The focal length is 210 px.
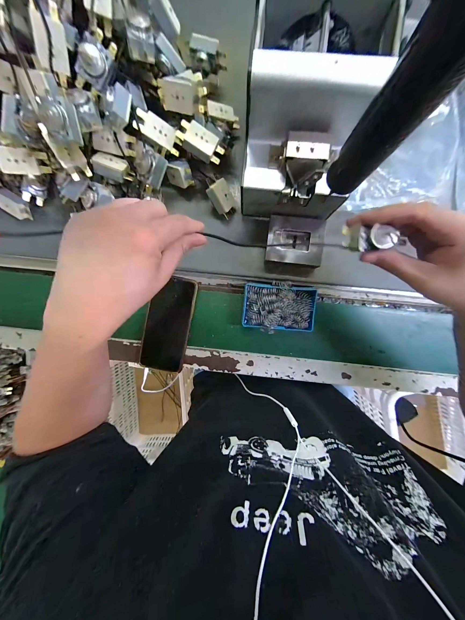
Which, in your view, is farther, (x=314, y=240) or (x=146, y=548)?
(x=314, y=240)

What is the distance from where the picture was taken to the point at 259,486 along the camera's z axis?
0.686 feet

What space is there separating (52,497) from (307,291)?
373 mm

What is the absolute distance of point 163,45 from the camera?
0.253 m

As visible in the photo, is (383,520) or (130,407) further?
(130,407)

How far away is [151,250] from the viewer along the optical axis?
161 mm

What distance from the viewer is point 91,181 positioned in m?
0.276

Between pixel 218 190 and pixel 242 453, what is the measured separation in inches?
13.41

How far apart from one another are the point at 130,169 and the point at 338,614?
1.547ft

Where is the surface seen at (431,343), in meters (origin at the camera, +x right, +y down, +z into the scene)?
(0.326, 0.056, 0.346)

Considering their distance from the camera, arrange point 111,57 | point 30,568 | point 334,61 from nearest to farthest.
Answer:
point 30,568 < point 334,61 < point 111,57

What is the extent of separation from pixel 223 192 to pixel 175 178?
0.248ft

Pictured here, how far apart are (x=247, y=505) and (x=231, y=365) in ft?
0.645

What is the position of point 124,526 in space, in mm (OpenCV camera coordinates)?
(-93, 187, 182)

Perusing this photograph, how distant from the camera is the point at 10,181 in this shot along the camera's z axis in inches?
12.57

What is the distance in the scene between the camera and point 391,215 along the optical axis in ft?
0.579

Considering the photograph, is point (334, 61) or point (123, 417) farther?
point (123, 417)

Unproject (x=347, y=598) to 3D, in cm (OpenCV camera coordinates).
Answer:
(8.1, 20.3, 14.8)

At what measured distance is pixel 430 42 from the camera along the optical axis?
4.11 inches

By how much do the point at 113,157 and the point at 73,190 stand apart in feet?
0.228

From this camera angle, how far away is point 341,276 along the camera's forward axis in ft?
1.048

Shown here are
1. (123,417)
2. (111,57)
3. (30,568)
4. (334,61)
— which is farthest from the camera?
(123,417)

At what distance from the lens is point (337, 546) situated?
16.9 cm
